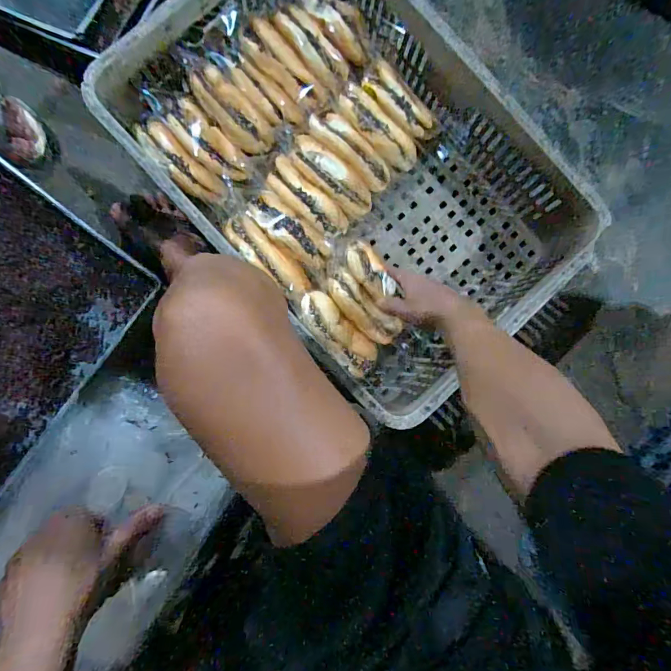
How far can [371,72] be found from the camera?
657 millimetres

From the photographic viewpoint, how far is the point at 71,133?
0.687m

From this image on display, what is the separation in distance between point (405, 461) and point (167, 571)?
285 millimetres

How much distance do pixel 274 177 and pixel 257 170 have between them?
0.099 feet

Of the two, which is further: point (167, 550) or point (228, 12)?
point (228, 12)

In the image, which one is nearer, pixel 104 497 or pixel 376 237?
pixel 104 497

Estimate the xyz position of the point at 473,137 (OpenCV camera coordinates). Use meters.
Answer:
(0.224, -0.316, 0.700)

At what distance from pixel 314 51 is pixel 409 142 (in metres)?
0.190

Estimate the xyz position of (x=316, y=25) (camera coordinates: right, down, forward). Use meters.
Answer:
(-0.026, -0.456, 0.652)

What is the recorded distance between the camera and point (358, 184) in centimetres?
64.9

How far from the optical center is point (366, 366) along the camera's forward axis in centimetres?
65.3

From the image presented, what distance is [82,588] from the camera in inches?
11.99

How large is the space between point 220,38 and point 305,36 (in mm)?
122

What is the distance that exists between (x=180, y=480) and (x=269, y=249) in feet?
1.099

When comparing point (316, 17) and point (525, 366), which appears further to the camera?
point (316, 17)

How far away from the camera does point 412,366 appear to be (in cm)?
69.5

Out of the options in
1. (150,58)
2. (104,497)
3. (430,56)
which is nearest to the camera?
(104,497)

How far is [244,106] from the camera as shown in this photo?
0.625 metres

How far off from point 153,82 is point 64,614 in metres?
0.631

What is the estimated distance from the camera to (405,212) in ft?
2.348

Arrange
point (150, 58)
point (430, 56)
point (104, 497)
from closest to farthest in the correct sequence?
point (104, 497)
point (150, 58)
point (430, 56)

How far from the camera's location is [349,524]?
491 millimetres

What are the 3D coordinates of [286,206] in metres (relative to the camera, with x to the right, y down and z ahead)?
(-0.070, -0.187, 0.635)
